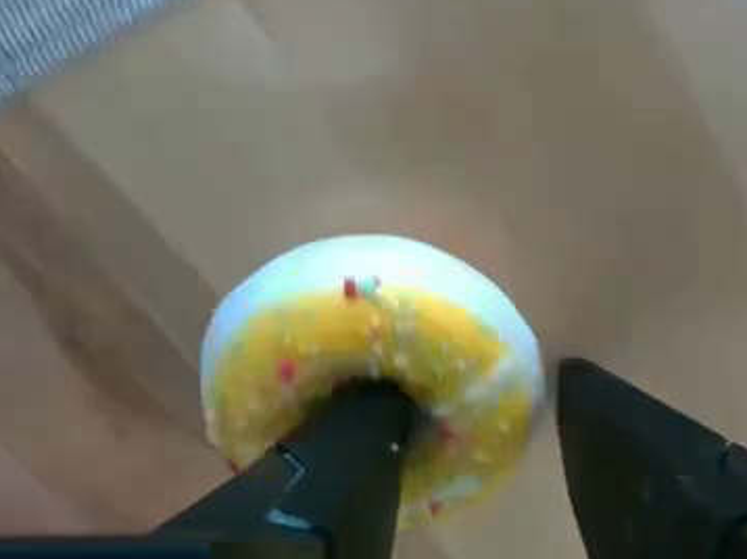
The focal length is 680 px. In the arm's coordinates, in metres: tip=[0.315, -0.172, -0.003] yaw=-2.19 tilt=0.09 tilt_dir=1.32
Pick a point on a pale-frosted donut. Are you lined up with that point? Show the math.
Pale-frosted donut: at (364, 305)
Where the gripper would land: (497, 399)
Error right in the picture: about -0.019 m
Error up in the picture: about 0.021 m
Picture right, in the arm's axes = (cos(yaw), sin(yaw)) = (cos(-2.19), sin(-2.19)) = (-0.580, -0.814)
Picture up, in the arm's axes = (-sin(yaw), cos(yaw)) = (0.814, -0.580)
Move = error right * picture right + error up * picture up = -0.019 * (-0.580, -0.814) + 0.021 * (0.814, -0.580) = (0.028, 0.003) m
New position = tip + move = (0.315, -0.172) + (0.028, 0.003) = (0.343, -0.169) m
Length of the move = sqrt(0.028^2 + 0.003^2) = 0.028 m
Lined up (within 0.02 m)? 0.028 >= 0.02, so no
